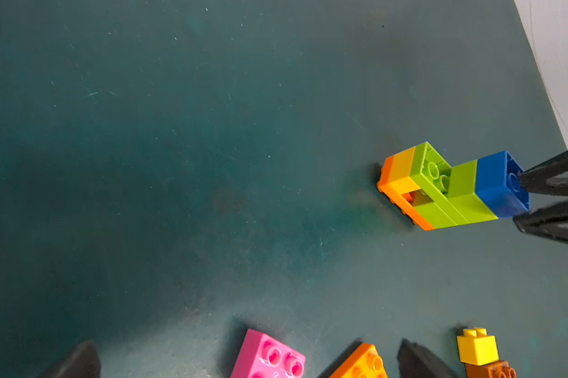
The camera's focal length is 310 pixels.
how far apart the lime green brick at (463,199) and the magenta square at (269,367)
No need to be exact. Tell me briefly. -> Close to 17cm.
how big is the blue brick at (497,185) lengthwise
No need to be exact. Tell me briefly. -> Best guess, 4cm.
